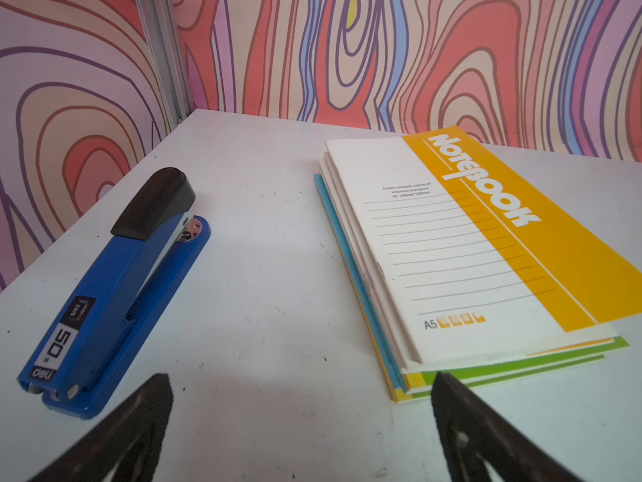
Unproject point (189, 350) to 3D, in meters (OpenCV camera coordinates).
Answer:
(-0.084, 0.066, 0.168)

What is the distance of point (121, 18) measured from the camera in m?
0.307

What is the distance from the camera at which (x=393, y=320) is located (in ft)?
0.521

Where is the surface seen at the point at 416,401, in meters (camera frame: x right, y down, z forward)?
(0.055, 0.088, 0.165)

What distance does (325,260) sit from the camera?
0.758ft

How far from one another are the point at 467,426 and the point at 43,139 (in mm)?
371

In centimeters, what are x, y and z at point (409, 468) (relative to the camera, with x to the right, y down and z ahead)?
(4.4, 10.9, 14.3)

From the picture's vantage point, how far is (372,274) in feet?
0.590

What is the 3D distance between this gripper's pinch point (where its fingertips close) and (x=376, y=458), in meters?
0.083

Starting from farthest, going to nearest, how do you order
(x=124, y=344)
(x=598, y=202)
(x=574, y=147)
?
(x=574, y=147) > (x=598, y=202) > (x=124, y=344)

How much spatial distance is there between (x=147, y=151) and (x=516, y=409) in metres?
0.480

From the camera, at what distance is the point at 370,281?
181mm

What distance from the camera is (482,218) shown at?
0.208 m

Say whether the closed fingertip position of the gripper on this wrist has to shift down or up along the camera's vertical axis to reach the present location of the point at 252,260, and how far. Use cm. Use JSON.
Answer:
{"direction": "up", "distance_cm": 3.4}

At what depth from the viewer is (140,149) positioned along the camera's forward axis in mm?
367

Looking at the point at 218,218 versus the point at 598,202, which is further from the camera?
the point at 598,202

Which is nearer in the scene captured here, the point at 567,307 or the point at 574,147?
the point at 567,307

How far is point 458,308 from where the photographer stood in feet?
0.534

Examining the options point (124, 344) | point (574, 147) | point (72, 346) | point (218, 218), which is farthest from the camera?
point (574, 147)

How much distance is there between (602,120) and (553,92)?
90 millimetres

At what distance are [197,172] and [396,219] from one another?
8.96 inches

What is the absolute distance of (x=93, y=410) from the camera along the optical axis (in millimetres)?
137

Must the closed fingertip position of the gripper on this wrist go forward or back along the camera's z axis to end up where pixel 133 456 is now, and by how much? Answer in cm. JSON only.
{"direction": "back", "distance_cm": 1.9}

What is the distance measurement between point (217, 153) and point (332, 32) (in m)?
0.234

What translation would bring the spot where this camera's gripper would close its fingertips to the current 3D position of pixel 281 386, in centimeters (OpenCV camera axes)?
(-1.6, 3.2, 6.5)

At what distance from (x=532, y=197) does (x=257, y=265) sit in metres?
0.216

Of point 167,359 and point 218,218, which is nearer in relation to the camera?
point 167,359
